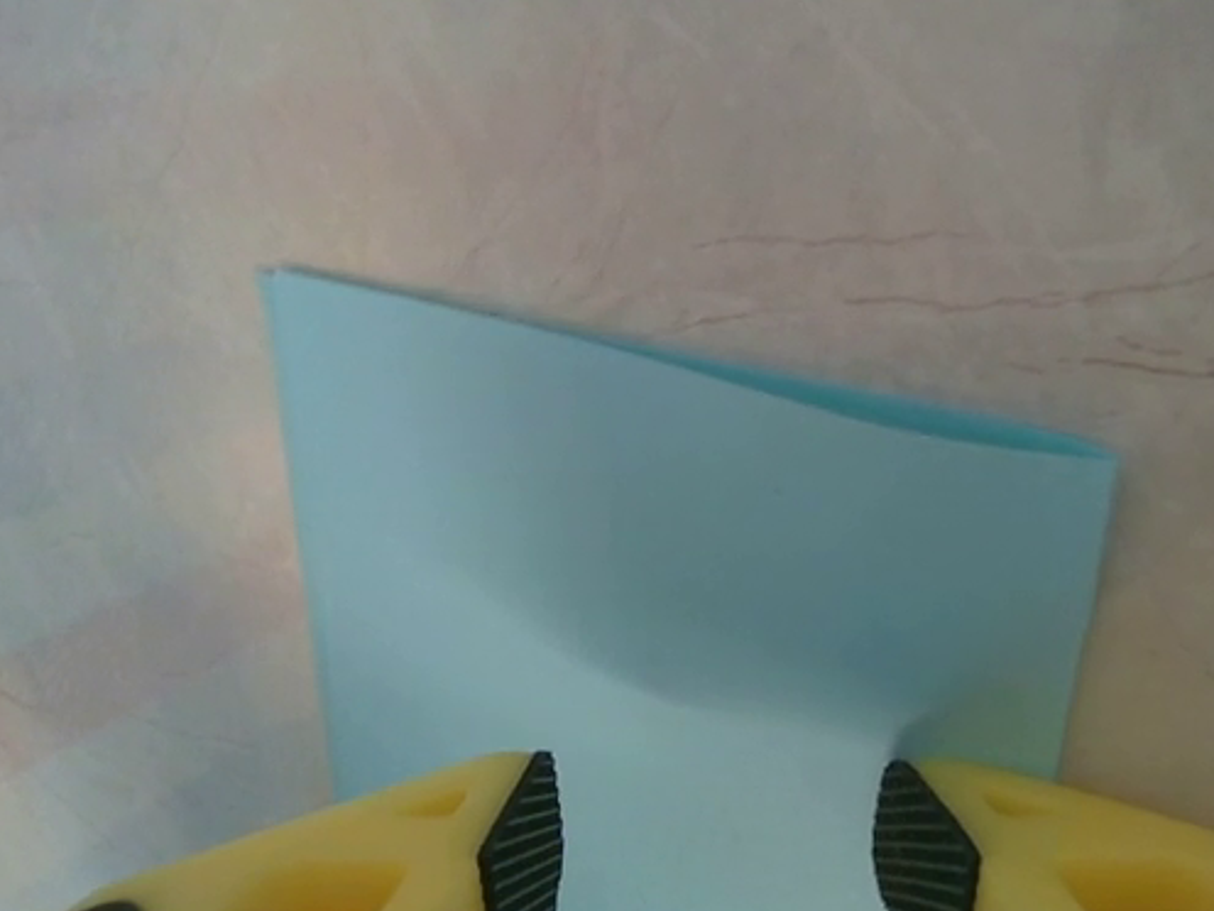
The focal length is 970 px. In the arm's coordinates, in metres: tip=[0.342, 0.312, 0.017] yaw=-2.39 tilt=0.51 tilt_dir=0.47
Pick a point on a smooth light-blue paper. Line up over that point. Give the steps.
Smooth light-blue paper: pixel (728, 586)
Spot straight below the gripper: (761, 758)
Offset right in the picture ≈ -0.003 m
Offset up in the picture ≈ 0.019 m
Picture right, in the arm's axes = (cos(yaw), sin(yaw)) = (cos(-2.39), sin(-2.39)) = (-0.731, -0.683)
Picture up, in the arm's axes = (-sin(yaw), cos(yaw)) = (0.683, -0.731)
Move = offset right * picture right + offset up * picture up = -0.003 * (-0.731, -0.683) + 0.019 * (0.683, -0.731) = (0.015, -0.012) m
Goal = tip + move = (0.342, 0.312) + (0.015, -0.012) = (0.357, 0.300) m
Distance to move = sqrt(0.015^2 + (-0.012)^2) = 0.019 m
Lined up to begin with (within 0.02 m)? 0.019 < 0.02, so yes
